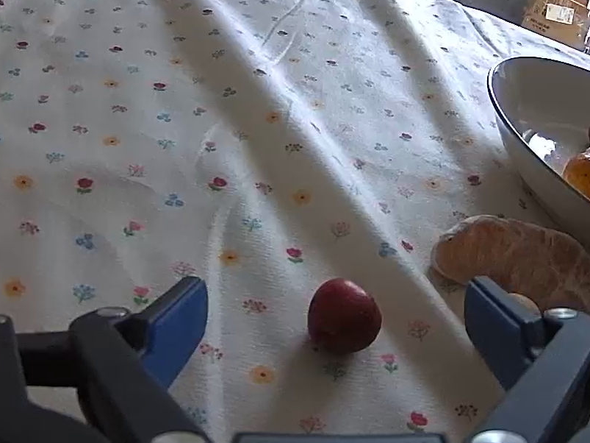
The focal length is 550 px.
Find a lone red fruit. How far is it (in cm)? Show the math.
Location: (343, 315)
Edges: (307, 317), (382, 317)
Span in the image = 382 - 307 = 75 px
Actual span ≈ 2.5 cm
Distance = focal length · actual span / span in the image = 550 · 2.5 / 75 = 18.3 cm
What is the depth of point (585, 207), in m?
0.233
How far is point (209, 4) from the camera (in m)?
0.353
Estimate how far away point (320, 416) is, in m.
0.157
